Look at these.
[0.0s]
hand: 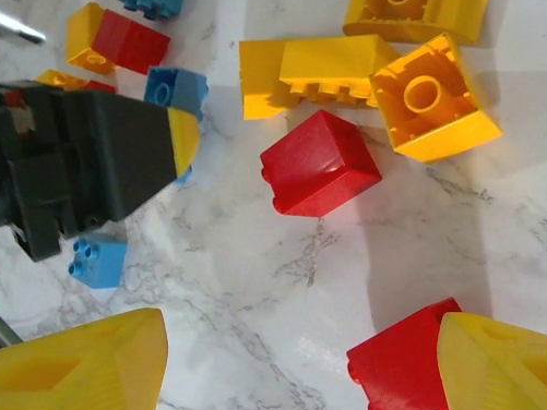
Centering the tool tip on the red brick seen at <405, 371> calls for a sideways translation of 3.5 centimeters to the right.
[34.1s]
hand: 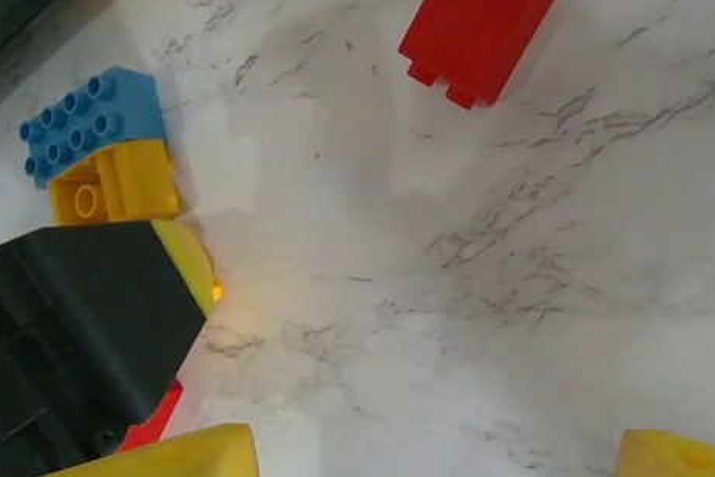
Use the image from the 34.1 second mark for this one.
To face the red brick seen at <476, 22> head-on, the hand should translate 1.1 centimeters to the right and 5.1 centimeters up.
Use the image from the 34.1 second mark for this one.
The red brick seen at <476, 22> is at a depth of 17.8 centimeters.
